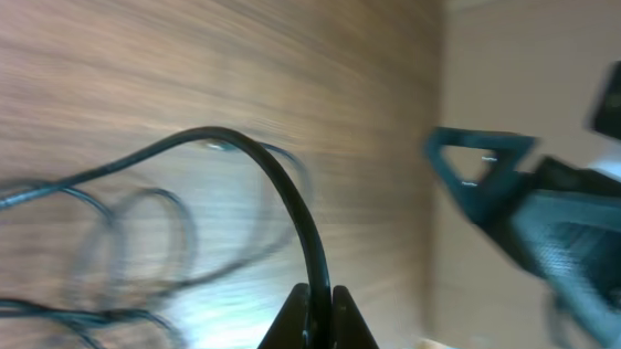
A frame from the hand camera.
<question>please estimate depth for the surface at [455, 276]
Use inches. No need to be exact. Answer in JSON.</question>
<answer>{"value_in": 31}</answer>
<question>How far does the surface at [417, 217] sit from the surface at [544, 260]? Use inches. No need to be exact. Answer in JSON.</question>
<answer>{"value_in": 24}</answer>
<question>how far is the surface at [455, 276] from the surface at [9, 51] in real life
Use inches. No need to be exact. Answer in JSON.</question>
<answer>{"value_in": 32}</answer>
<question>Depth of the surface at [9, 51] from the viewer? Use inches. No need to be exact. Answer in JSON.</question>
<answer>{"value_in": 11}</answer>
<question>Tell me how far into the scene the surface at [544, 260] sits, measured from the camera. Use inches. No need to be exact. Answer in JSON.</question>
<answer>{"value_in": 6}</answer>
<question>Which is at less depth: the surface at [113, 127] or the surface at [249, 102]? Answer in JSON.</question>
<answer>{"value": "surface at [113, 127]"}</answer>
